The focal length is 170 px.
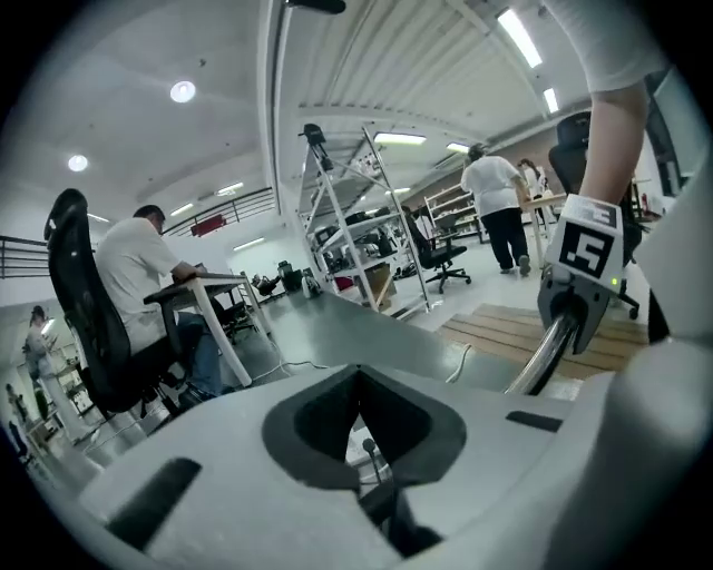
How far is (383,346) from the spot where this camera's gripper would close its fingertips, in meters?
0.797

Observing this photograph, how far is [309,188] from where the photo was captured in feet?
6.789

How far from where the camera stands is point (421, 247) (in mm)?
2046

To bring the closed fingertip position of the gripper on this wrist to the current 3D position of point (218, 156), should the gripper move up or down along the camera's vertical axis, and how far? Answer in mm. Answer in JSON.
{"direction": "up", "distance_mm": 4967}

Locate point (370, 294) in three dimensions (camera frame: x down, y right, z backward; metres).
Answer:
(0.100, 0.120, -1.413)

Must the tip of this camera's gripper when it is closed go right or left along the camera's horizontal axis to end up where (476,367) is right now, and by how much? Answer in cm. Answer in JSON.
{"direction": "right", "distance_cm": 40.5}

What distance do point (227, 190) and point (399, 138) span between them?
8.174 m

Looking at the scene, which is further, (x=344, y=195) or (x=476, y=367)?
(x=344, y=195)

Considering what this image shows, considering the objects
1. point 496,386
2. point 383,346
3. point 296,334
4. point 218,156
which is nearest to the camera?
point 496,386

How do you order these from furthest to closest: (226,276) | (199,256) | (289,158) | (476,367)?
1. (199,256)
2. (289,158)
3. (226,276)
4. (476,367)

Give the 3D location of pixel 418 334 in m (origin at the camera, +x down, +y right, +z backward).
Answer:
(0.269, 0.321, -0.819)

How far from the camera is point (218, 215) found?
4.597 metres

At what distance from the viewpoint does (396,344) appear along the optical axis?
81.5 centimetres

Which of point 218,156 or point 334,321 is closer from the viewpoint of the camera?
point 334,321

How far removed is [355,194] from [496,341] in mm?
1882

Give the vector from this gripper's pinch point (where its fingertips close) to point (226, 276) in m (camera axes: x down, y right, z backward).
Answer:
(-0.105, -1.110, -1.116)

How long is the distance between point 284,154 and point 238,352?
2.882m

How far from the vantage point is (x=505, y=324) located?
756 mm

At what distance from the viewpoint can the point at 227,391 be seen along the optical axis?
71.1cm

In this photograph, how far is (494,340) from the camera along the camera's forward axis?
68.1cm

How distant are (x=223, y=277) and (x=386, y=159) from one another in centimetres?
463.8

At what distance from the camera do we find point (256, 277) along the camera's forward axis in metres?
5.668

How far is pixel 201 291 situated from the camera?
30.03 inches

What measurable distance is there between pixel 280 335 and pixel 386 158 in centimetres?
470.3

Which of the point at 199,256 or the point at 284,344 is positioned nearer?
the point at 284,344

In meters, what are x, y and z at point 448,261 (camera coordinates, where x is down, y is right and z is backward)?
(-0.266, 1.125, -1.895)

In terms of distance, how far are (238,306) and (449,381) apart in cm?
266.8
